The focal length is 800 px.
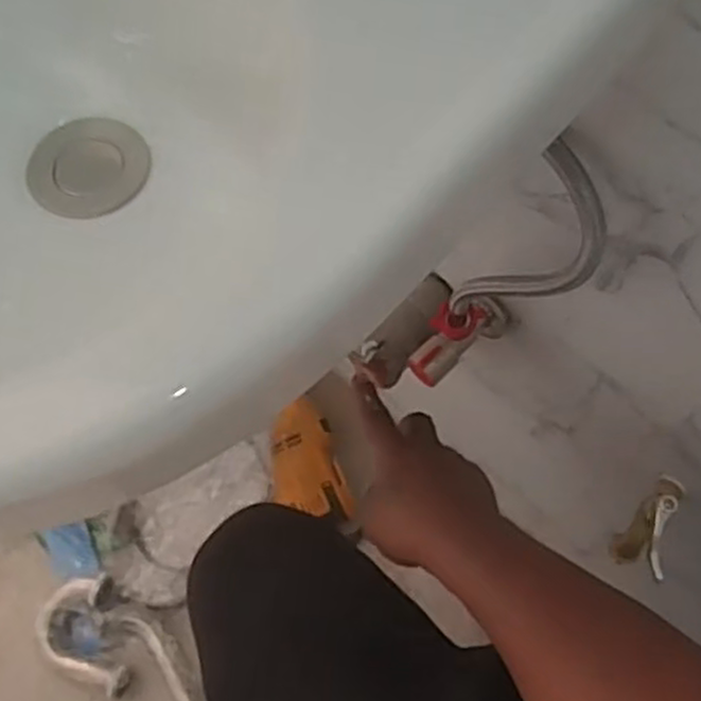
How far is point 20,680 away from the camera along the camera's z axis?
1.009m

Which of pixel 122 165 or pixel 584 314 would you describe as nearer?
pixel 122 165

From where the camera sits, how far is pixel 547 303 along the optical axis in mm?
553

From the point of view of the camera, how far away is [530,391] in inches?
26.59

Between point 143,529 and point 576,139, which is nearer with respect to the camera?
point 576,139

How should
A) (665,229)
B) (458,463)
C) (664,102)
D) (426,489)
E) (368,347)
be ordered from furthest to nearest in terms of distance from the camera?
(368,347) > (458,463) > (426,489) > (665,229) > (664,102)

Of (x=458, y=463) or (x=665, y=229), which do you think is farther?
(x=458, y=463)

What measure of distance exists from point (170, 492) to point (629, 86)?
0.847 meters

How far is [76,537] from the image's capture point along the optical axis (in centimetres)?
104.3

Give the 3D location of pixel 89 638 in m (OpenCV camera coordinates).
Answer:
(-0.317, 0.356, 1.015)

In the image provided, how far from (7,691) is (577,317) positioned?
0.854 meters

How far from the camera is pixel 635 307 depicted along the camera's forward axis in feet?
1.537

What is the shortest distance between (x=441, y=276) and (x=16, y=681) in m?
0.761

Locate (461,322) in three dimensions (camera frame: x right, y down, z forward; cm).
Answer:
(8.1, -2.0, 57.4)

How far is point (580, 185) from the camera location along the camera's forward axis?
1.295 ft

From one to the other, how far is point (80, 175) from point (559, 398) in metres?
0.401

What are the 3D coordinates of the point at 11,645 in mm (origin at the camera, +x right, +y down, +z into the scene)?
(-411, 362, 1022)

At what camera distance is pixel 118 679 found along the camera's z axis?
0.965m

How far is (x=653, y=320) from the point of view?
0.465 meters

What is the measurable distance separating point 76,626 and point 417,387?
20.18 inches

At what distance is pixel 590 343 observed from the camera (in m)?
0.547

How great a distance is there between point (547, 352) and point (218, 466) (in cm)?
59.1

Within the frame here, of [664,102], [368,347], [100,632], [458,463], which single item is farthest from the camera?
[100,632]
